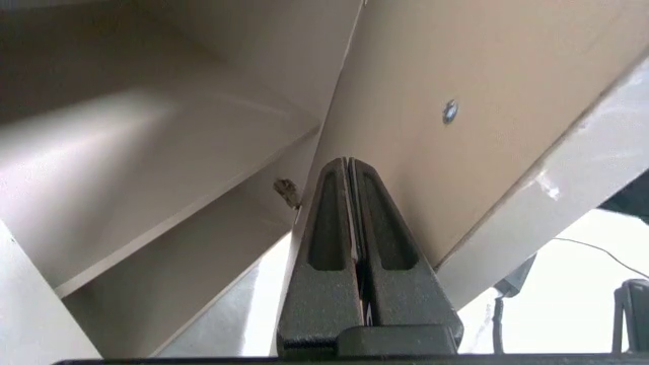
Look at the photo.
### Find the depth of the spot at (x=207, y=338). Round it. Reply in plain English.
Close to 65 cm.

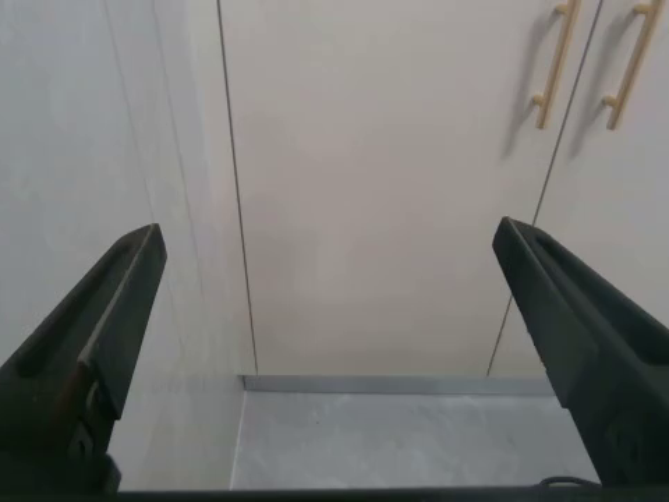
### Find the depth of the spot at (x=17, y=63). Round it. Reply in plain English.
Close to 20 cm.

